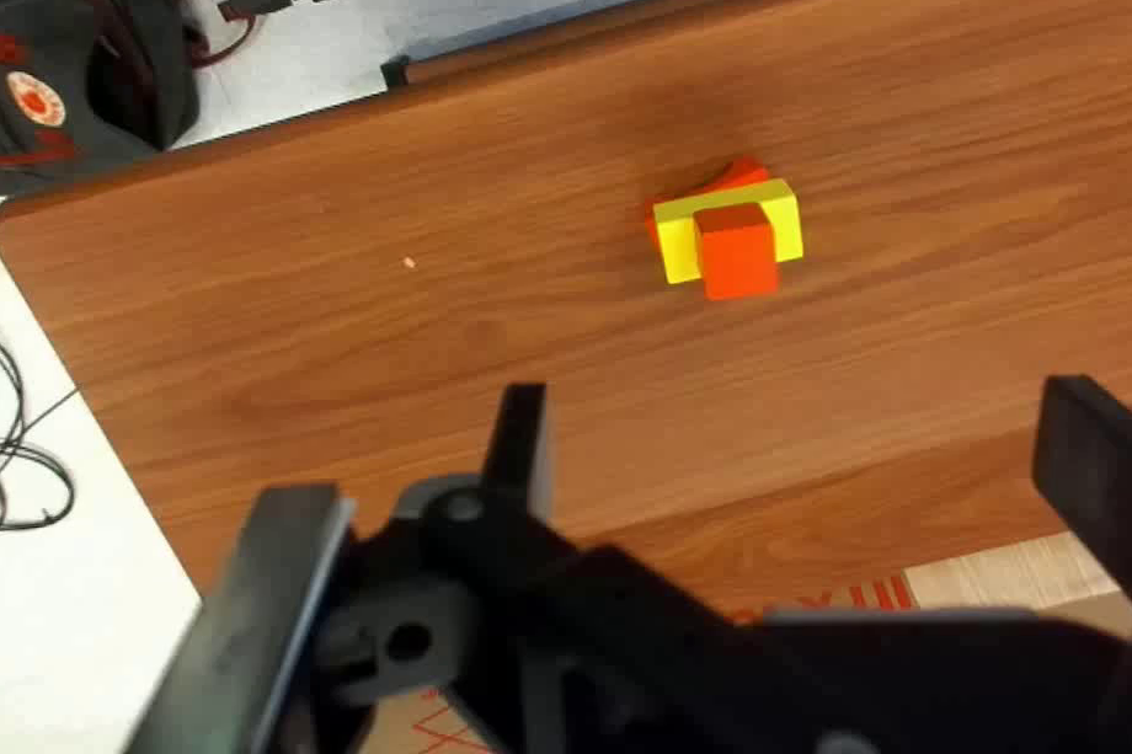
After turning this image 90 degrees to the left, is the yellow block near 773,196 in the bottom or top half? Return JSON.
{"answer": "top"}
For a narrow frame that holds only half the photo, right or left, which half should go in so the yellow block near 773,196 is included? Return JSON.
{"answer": "right"}
